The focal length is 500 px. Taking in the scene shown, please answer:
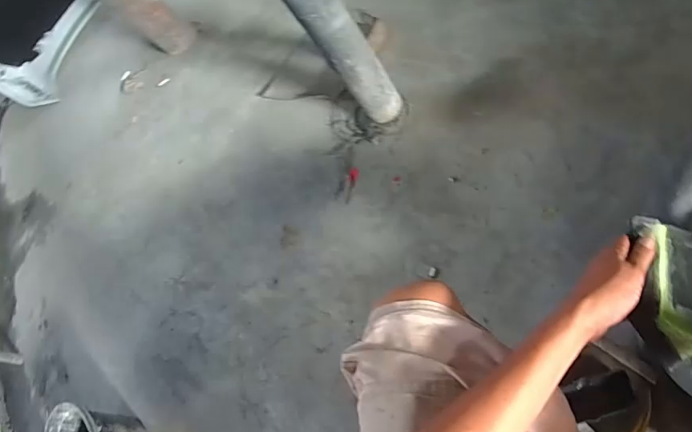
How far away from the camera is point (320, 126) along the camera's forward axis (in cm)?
105.7

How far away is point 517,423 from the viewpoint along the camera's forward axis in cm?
38.5

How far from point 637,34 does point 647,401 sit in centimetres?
72.9

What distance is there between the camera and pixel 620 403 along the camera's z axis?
18.40 inches

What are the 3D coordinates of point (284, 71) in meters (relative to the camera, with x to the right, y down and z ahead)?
(-0.154, -0.360, 1.186)

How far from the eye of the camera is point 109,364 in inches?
43.40

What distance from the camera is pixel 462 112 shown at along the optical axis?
0.924m

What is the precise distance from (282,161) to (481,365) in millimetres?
722

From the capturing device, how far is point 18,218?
1.584 metres

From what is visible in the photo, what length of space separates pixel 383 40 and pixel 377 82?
0.300 metres

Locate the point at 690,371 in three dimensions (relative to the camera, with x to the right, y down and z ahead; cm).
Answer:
(37.5, 15.9, 42.3)

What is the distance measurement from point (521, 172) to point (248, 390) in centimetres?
65.4

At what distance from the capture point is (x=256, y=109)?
1163mm

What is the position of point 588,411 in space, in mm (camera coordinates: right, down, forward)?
(279, 220, 486)

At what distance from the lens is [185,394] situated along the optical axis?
96.2 cm

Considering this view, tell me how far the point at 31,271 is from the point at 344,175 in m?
1.154

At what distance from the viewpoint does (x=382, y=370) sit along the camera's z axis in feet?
1.530
